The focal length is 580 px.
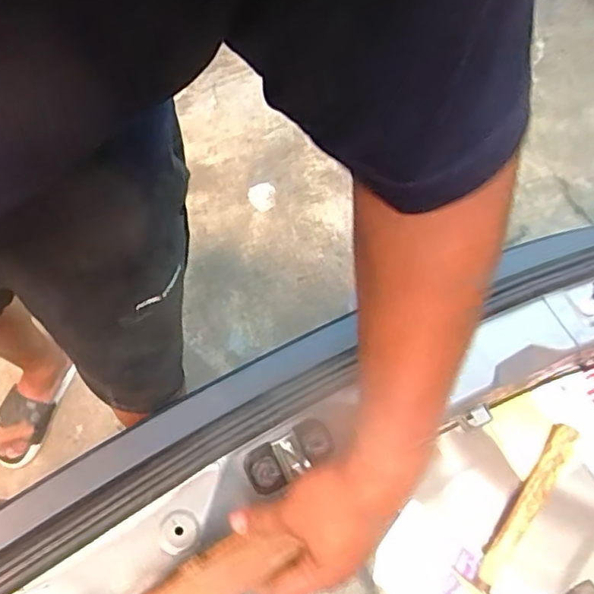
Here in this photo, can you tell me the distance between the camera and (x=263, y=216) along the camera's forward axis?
147.2 centimetres

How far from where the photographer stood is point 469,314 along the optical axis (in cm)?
35.8

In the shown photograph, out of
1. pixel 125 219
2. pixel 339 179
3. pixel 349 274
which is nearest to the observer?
pixel 125 219

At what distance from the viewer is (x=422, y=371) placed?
363mm

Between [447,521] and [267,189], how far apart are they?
0.97 meters

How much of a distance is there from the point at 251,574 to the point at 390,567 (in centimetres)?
33.5

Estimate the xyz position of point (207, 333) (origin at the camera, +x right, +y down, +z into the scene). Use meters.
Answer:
(-0.217, 0.090, 1.316)

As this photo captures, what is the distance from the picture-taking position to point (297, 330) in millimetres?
1348

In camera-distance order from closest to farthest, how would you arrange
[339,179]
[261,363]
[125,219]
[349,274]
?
[125,219], [261,363], [349,274], [339,179]

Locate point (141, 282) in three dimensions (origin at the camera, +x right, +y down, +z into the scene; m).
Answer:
(-0.165, -0.014, 0.582)

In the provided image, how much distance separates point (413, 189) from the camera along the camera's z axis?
0.32 meters

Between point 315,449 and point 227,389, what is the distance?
11.0 centimetres

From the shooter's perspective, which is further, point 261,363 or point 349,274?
point 349,274

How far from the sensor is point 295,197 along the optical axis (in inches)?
60.12

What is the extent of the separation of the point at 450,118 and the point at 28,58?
12.63 inches

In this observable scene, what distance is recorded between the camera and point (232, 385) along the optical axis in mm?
607

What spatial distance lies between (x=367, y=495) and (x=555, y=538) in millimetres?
439

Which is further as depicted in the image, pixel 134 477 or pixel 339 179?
pixel 339 179

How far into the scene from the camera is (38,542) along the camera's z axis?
49.5 cm

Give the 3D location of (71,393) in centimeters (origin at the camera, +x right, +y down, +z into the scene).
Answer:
(-50.7, 21.7, 121.1)

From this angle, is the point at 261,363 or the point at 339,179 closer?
the point at 261,363

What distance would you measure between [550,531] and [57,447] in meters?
0.90

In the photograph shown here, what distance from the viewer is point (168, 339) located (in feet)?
2.28
